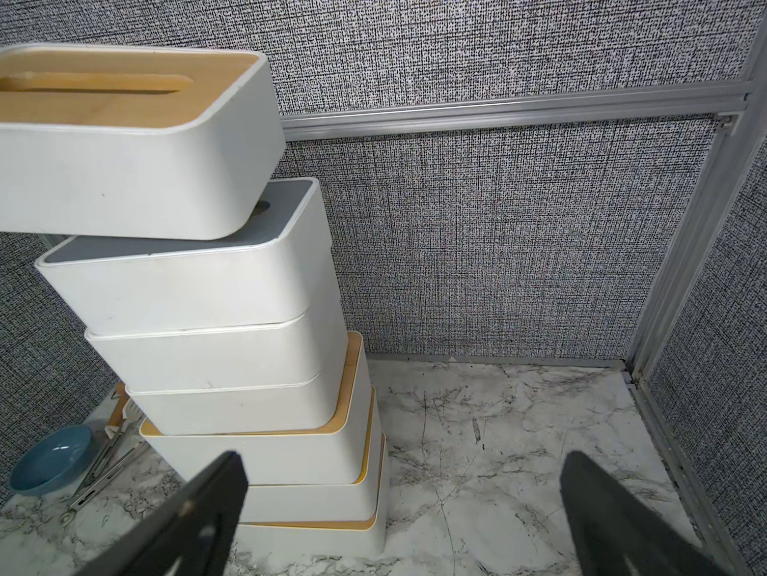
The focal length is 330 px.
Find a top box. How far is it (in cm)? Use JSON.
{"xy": [127, 142], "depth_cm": 17.3}
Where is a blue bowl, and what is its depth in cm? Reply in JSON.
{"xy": [55, 461], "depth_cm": 61.8}
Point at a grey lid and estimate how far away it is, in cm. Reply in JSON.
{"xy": [284, 193], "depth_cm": 27.5}
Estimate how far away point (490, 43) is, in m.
0.43
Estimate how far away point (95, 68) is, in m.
0.23
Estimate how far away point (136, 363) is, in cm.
26.4
